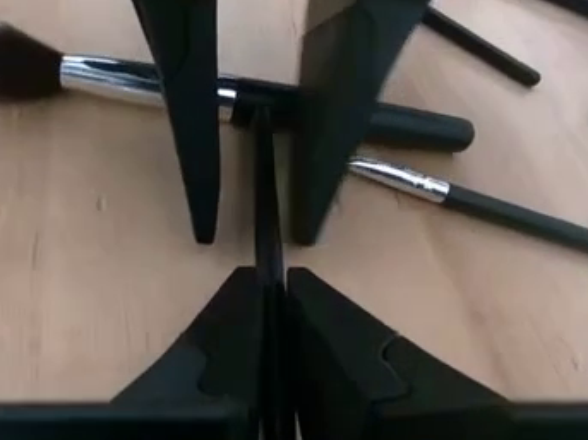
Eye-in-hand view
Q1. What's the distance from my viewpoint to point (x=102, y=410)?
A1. 3.5 cm

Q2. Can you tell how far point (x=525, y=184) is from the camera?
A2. 16.7 cm

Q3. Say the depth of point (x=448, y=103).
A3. 18.0 cm

